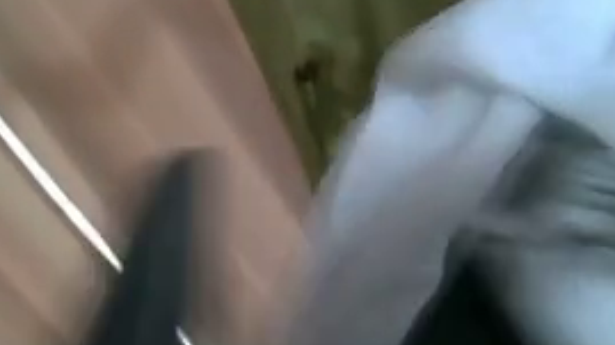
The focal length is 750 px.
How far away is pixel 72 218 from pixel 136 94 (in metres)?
0.15

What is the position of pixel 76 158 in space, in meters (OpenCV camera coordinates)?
(-0.236, -0.014, 0.736)

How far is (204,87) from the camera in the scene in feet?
2.50

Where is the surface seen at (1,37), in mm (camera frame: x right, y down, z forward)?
(-282, -125, 660)

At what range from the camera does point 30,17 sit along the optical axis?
0.66 m

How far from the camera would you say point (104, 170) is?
2.470ft

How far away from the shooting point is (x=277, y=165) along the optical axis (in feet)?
2.75

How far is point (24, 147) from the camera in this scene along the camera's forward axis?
710mm

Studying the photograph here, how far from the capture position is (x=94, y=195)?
0.76m

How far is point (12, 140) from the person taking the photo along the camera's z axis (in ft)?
2.31

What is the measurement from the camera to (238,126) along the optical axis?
0.80m

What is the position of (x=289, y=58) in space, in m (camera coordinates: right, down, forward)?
(-0.019, -0.102, 0.675)

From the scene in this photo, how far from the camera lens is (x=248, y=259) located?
0.88 metres
